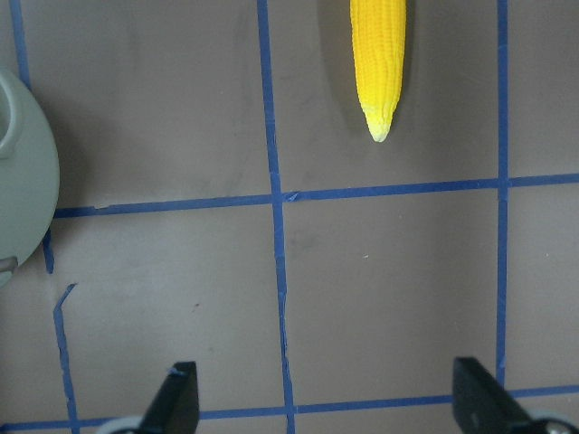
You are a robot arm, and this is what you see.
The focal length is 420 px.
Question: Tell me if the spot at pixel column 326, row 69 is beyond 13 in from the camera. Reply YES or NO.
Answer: YES

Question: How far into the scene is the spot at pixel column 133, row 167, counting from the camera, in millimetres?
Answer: 432 mm

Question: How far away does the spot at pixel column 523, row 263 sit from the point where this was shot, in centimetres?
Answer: 45.4 cm

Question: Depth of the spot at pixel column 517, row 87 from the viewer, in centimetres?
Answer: 42.4 cm

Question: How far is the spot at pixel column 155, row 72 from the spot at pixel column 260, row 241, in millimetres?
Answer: 201 mm

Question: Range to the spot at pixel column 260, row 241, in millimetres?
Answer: 446 mm

